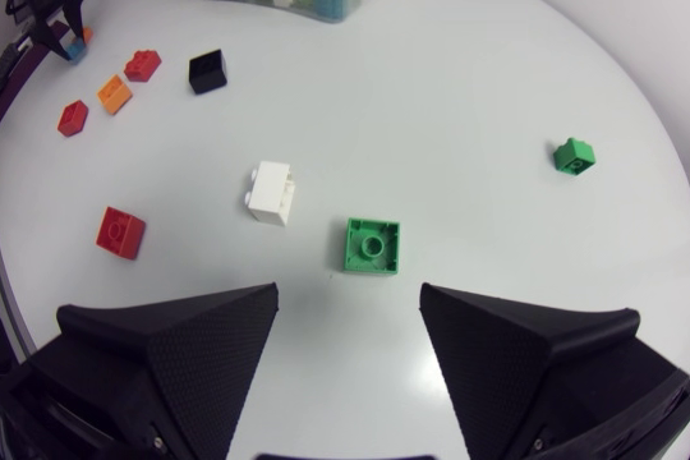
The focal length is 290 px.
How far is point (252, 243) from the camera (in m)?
0.189
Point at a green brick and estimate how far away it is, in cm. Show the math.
Location: (371, 248)
Endpoints: (370, 273), (374, 222)
Span in the image = √((374 - 370)² + (273 - 222)²) = 51 px
Real span ≈ 3.3 cm
Depth = focal length · real span / span in the image = 290 · 3.3 / 51 = 18.8 cm
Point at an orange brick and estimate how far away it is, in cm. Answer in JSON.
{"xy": [115, 93], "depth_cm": 19.7}
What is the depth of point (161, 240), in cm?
18.4
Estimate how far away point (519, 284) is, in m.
0.192
